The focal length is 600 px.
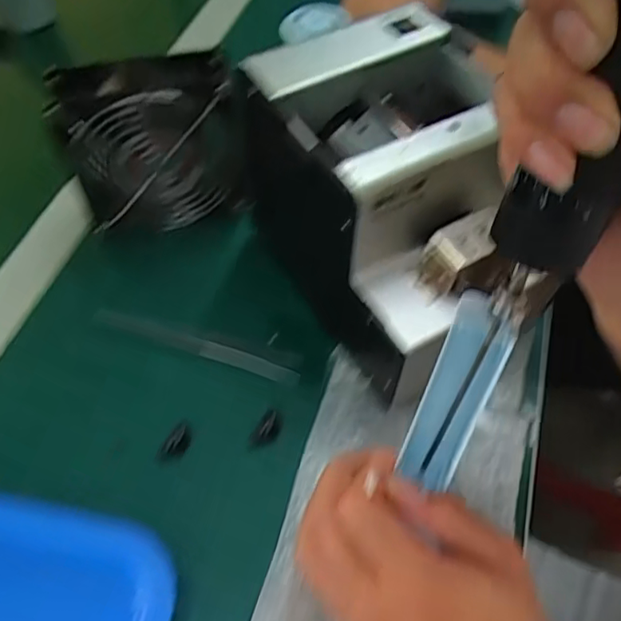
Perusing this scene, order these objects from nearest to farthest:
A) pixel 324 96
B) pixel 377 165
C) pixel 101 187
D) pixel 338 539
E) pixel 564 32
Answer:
pixel 564 32 < pixel 338 539 < pixel 377 165 < pixel 324 96 < pixel 101 187

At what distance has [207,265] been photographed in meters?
0.475

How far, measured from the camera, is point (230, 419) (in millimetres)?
372

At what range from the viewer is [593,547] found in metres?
1.031

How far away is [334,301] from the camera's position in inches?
18.68

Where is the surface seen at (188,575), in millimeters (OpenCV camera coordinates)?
(-67, 145, 327)

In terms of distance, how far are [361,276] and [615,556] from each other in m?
0.957

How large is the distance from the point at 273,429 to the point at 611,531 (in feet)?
2.950

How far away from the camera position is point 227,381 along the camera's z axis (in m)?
0.383

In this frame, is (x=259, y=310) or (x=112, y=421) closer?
(x=112, y=421)

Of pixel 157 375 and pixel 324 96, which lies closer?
pixel 324 96

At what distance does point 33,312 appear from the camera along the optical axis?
387mm

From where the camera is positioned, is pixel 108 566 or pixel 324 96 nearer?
pixel 108 566

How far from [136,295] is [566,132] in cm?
37.5

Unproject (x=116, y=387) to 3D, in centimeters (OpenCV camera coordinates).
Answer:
(-12.4, 4.9, 38.0)

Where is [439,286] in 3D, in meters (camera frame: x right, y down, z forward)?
(0.071, -0.013, 0.328)

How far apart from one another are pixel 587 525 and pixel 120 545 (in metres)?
0.956

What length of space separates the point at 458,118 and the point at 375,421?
0.181 metres

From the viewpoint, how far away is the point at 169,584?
29.6cm

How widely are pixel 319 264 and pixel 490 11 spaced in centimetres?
38.1

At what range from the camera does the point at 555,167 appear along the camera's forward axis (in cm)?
16.8

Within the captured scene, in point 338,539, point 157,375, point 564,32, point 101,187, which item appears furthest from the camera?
point 101,187

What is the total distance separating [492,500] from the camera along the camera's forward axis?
348 millimetres
